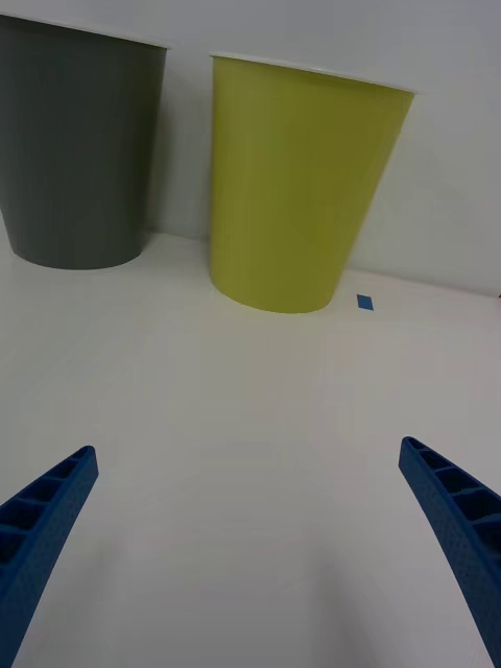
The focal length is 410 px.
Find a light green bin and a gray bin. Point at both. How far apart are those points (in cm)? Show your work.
Light green bin: at (297, 189), depth ≈ 37.9 cm
Gray bin: at (78, 158), depth ≈ 39.9 cm
Difference across the image ≈ 21.6 cm
Depth difference = 39.9 - 37.9 = 2.0 cm
Distance = sqrt(difference across the image^2 + depth difference^2) = sqrt(21.6^2 + 2.0^2) = 21.7 cm
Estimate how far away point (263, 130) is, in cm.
35.7
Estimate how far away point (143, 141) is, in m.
0.435
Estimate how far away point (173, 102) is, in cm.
51.5
